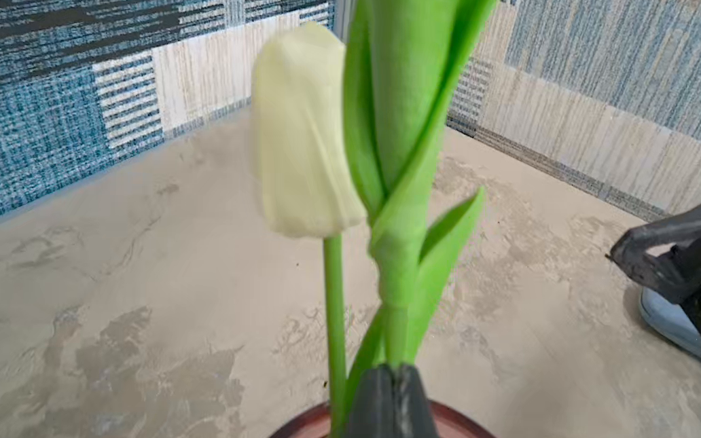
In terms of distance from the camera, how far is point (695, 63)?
50.2cm

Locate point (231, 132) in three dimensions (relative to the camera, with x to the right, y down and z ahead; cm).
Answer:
(-16.1, -11.6, 63.4)

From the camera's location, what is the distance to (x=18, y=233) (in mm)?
476

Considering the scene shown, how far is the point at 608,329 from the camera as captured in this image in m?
0.452

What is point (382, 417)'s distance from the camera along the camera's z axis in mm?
82

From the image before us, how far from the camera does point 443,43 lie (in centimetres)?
6.8

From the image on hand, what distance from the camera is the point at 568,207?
1.910 ft

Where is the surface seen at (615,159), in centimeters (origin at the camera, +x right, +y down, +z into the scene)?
(38.4, -8.2, 62.5)

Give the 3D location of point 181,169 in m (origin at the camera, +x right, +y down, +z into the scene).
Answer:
(-0.200, -0.061, 0.567)

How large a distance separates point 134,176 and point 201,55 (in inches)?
7.05

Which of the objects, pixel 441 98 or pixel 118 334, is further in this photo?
pixel 118 334

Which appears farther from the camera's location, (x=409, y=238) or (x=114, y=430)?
(x=114, y=430)

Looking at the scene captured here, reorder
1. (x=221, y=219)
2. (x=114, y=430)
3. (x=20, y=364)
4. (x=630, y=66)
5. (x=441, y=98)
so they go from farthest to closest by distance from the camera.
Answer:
1. (x=630, y=66)
2. (x=221, y=219)
3. (x=20, y=364)
4. (x=114, y=430)
5. (x=441, y=98)

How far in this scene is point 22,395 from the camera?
37.2 cm

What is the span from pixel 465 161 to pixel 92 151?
47.4 cm

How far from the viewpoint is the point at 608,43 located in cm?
55.2

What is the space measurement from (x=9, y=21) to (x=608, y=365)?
0.632m

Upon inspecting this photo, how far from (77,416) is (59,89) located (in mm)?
315

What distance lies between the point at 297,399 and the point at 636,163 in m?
0.535

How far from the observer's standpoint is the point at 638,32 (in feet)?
1.713

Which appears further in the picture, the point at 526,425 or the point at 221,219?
the point at 221,219

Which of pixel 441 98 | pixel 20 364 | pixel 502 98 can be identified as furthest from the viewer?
pixel 502 98

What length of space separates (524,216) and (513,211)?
1.4 cm
